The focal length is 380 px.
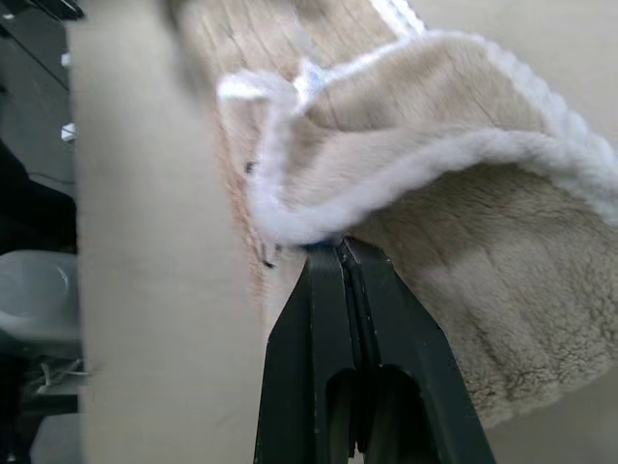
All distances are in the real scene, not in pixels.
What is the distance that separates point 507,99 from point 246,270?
0.332 feet

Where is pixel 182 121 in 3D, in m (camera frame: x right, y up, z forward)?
(-0.062, 0.055, 0.192)

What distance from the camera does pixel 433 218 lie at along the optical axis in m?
0.099

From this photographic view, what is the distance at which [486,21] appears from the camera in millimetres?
182

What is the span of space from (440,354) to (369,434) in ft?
0.059

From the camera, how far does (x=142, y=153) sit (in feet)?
0.618

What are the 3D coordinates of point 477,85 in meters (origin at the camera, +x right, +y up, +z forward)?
(0.052, 0.043, 0.113)

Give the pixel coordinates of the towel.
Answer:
(463, 184)

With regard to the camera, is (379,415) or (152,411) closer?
(379,415)

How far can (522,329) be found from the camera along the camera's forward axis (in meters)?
0.083

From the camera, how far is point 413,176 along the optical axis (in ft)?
0.270

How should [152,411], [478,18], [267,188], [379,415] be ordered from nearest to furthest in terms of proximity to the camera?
[379,415]
[267,188]
[152,411]
[478,18]

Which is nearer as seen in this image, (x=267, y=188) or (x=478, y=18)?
(x=267, y=188)

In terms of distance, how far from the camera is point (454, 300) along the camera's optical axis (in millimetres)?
90

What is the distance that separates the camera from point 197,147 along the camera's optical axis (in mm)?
181

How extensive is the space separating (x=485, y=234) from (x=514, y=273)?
11 millimetres

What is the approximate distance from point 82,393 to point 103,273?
4.8 centimetres

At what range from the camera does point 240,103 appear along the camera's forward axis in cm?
14.6
